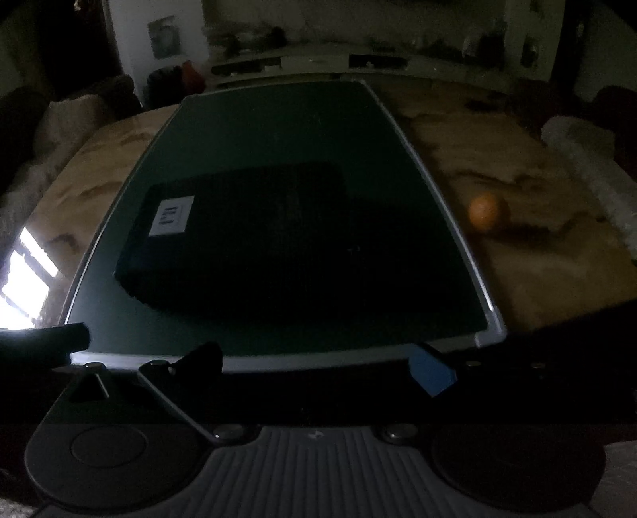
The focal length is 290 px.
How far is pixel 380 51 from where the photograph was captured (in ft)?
5.312

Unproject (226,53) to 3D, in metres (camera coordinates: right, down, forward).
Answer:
(-0.619, -1.509, 1.560)

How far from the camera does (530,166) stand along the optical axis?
1.732ft

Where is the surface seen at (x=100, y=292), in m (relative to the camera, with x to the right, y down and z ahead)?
(-0.296, 0.026, 0.328)

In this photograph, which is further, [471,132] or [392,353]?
[471,132]

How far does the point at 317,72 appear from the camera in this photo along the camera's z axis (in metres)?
1.686

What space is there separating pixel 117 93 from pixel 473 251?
174.7 centimetres

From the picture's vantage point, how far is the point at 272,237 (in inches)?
14.33

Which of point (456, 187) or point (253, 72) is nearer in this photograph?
point (456, 187)

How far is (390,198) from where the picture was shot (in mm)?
422

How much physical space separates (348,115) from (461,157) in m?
0.266

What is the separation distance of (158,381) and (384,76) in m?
2.227

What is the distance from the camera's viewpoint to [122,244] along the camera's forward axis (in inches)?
14.90

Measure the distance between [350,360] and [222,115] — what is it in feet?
2.105

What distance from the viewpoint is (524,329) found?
0.970ft

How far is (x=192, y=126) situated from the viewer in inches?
23.75

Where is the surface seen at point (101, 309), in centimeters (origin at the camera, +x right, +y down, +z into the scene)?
(-28.1, 4.7, 31.2)

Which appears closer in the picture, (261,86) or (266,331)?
(266,331)

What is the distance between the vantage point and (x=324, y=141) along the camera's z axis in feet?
1.727

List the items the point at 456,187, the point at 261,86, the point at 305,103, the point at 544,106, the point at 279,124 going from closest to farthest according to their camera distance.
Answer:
the point at 456,187 < the point at 279,124 < the point at 305,103 < the point at 261,86 < the point at 544,106

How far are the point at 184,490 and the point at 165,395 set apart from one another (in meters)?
0.041

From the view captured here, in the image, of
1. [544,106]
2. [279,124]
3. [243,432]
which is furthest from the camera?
[544,106]

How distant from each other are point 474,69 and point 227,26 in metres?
1.838
